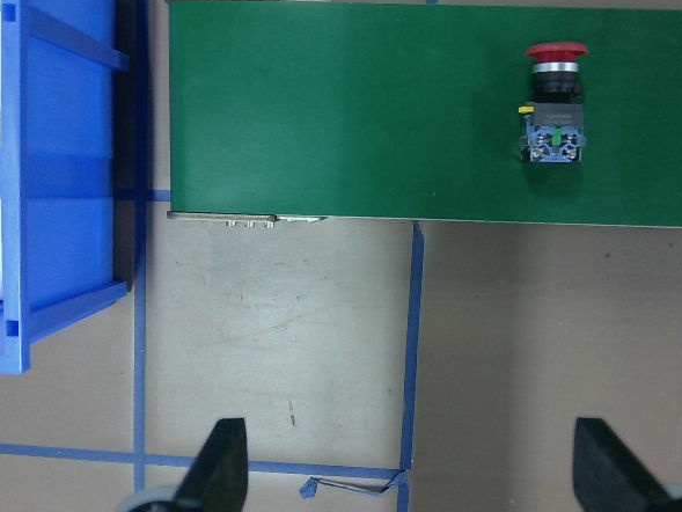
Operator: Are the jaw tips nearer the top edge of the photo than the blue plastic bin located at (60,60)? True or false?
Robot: False
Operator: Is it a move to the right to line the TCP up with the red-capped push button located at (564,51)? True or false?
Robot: True
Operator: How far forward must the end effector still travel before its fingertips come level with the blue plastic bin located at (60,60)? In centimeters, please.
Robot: 22.3 cm
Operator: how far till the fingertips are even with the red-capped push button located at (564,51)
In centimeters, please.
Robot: 22.0 cm
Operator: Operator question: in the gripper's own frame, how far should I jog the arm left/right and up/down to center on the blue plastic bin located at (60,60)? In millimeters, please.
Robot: 228 mm to the left / 153 mm up
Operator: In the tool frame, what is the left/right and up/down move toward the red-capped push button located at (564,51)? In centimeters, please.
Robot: 11.4 cm to the right / 15.8 cm up
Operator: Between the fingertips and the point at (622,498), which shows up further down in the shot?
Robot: The point at (622,498)
